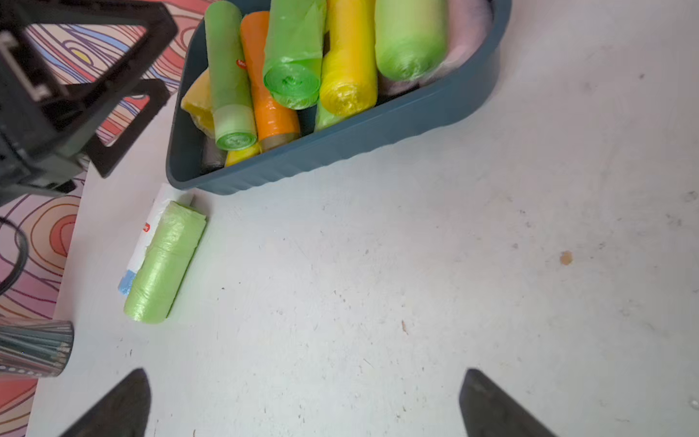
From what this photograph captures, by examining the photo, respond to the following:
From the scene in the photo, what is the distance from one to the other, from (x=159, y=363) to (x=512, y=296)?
1.275 ft

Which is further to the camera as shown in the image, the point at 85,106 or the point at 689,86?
the point at 689,86

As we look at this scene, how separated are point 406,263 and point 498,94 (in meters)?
0.142

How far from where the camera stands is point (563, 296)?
219 millimetres

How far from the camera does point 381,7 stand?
0.236 meters

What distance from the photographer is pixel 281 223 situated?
13.51 inches

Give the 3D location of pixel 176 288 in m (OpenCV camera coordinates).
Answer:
(-0.220, 0.082, 0.389)

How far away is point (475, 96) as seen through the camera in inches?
9.55

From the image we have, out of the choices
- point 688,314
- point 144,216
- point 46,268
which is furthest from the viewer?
point 46,268

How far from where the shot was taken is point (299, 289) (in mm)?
310

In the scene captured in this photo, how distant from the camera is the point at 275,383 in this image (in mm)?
295

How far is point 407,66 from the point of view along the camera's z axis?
232mm

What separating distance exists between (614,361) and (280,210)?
274 millimetres

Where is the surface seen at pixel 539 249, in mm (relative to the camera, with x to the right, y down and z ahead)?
(119, 18, 230)

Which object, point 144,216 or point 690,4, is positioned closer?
point 690,4

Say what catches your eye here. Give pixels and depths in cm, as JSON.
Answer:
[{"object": "counter", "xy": [409, 289], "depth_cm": 26.2}, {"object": "storage box", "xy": [359, 142], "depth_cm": 27.5}, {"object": "pale green roll", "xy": [163, 263], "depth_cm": 36.3}]

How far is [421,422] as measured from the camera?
235mm

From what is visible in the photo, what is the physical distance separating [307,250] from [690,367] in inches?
9.73
